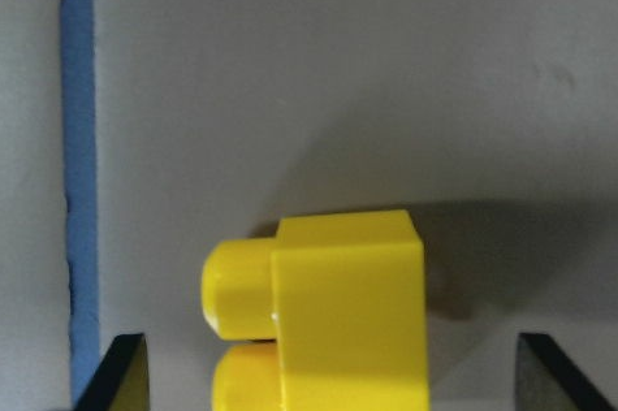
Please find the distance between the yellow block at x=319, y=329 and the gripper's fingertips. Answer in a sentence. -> The straight-line distance between the gripper tips and the yellow block at x=319, y=329 is 14mm.
